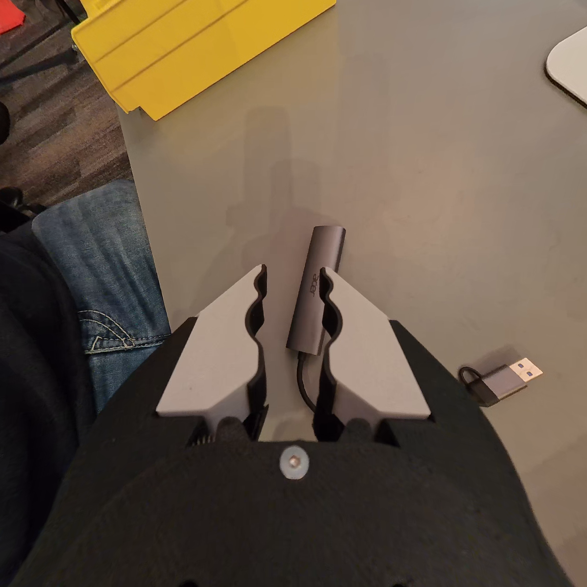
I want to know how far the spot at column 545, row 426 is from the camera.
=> 159 mm.
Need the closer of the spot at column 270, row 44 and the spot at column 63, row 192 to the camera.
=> The spot at column 270, row 44.
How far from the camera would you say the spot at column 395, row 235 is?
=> 213 mm.
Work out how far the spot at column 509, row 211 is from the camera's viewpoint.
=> 196 mm.
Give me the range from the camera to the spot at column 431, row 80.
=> 241 mm.
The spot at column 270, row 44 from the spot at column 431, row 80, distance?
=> 199 mm.
